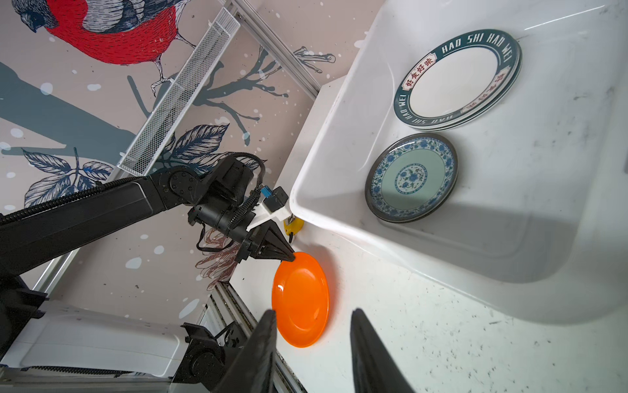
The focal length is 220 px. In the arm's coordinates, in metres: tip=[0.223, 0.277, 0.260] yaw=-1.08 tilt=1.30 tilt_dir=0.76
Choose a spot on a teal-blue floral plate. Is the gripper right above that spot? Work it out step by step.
Teal-blue floral plate: pixel (411, 177)
Where the gripper would land: (474, 366)
Offset right in the picture ≈ 0.015 m, ignoring height (the point only appears left of the landing spot because of the viewpoint)
Offset up in the picture ≈ 0.237 m
Picture right, in the arm's axes = (cos(yaw), sin(yaw)) = (cos(-1.08), sin(-1.08)) = (0.471, -0.882)
Picture up, in the arm's axes = (-sin(yaw), cos(yaw)) = (0.882, 0.471)
Move = offset right · picture right + offset up · picture up = 0.015 · (0.471, -0.882) + 0.237 · (0.882, 0.471) = (0.216, 0.098) m
Target = tip + move = (0.223, 0.277) + (0.216, 0.098) = (0.439, 0.375) m
Distance to move = √(0.216² + 0.098²) = 0.237 m
Lined up (within 0.02 m)? 0.237 ≥ 0.02, so no
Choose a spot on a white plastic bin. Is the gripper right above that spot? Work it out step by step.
White plastic bin: pixel (339, 136)
Where the gripper would land: (474, 366)
Offset right in the picture ≈ -0.047 m
Offset up in the picture ≈ 0.297 m
Picture right, in the arm's axes = (cos(yaw), sin(yaw)) = (cos(-1.08), sin(-1.08)) = (0.471, -0.882)
Picture up, in the arm's axes = (-sin(yaw), cos(yaw)) = (0.882, 0.471)
Move = offset right · picture right + offset up · picture up = -0.047 · (0.471, -0.882) + 0.297 · (0.882, 0.471) = (0.240, 0.181) m
Target = tip + move = (0.223, 0.277) + (0.240, 0.181) = (0.463, 0.458) m
Distance to move = √(0.240² + 0.181²) = 0.301 m
Lined up (within 0.02 m)? 0.301 ≥ 0.02, so no
